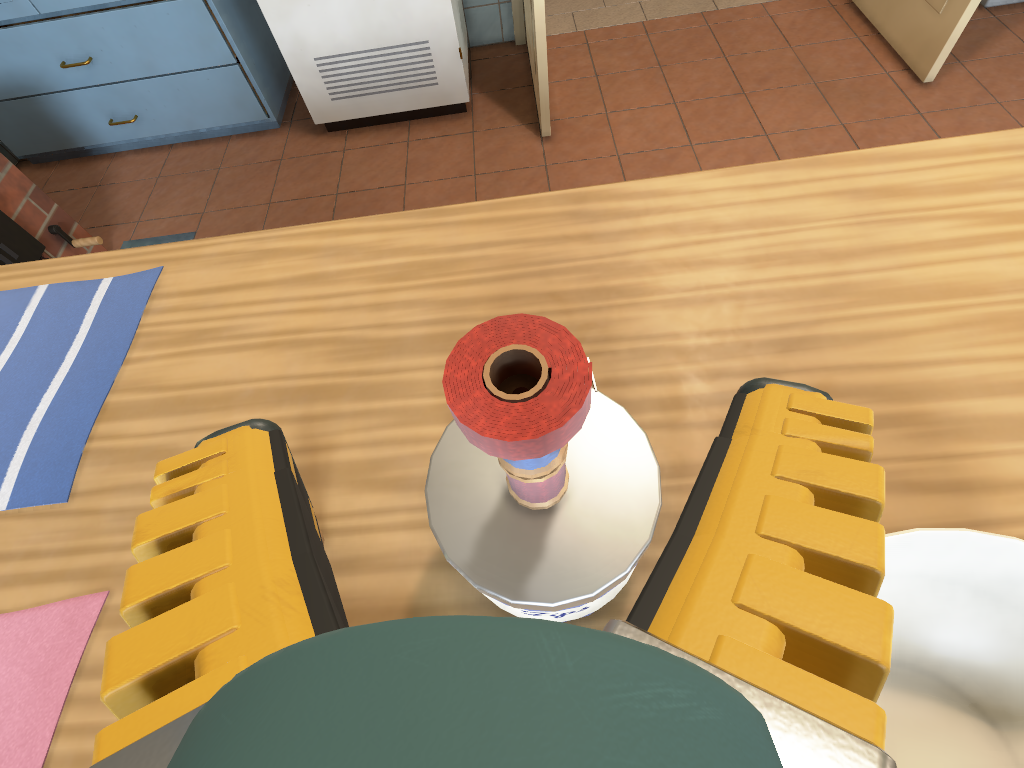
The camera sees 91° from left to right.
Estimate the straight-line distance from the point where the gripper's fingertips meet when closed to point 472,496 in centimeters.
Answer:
14.7

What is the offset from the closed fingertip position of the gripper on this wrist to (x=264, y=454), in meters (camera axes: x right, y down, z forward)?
(-0.050, -0.004, -0.014)

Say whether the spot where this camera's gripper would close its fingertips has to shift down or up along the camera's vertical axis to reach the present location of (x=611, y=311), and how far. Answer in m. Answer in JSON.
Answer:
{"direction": "up", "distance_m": 0.078}

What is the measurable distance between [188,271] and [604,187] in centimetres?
41.9

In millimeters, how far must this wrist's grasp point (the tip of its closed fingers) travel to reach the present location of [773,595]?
65

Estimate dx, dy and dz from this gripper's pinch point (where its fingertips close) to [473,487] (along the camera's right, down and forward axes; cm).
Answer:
(-1.9, 3.5, 14.3)

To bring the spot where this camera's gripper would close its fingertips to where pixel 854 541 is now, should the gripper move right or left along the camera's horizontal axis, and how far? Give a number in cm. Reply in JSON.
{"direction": "right", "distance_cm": 4.6}

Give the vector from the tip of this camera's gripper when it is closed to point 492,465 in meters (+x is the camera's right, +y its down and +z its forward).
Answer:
(-0.009, 0.024, 0.148)

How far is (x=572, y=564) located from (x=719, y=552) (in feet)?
0.585

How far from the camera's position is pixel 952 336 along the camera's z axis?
1.220ft

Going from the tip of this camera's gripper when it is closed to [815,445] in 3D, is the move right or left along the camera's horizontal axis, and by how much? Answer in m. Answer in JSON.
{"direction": "right", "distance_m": 0.053}

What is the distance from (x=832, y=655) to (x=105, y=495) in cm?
47.8

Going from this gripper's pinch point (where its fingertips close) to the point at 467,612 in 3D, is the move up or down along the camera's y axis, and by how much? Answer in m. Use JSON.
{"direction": "down", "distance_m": 0.124}

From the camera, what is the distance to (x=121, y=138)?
2.008 m

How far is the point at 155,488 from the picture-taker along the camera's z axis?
9.5 centimetres

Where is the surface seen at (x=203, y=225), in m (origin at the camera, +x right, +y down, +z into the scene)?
(-1.098, -0.564, 1.793)

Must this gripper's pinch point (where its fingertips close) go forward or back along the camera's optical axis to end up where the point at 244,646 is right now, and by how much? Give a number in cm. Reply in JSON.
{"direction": "back", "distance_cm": 5.4}

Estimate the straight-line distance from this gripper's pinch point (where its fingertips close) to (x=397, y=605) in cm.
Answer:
24.8

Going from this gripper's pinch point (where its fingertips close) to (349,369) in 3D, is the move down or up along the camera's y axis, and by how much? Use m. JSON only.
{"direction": "up", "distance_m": 0.030}

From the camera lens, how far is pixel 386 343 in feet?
1.399
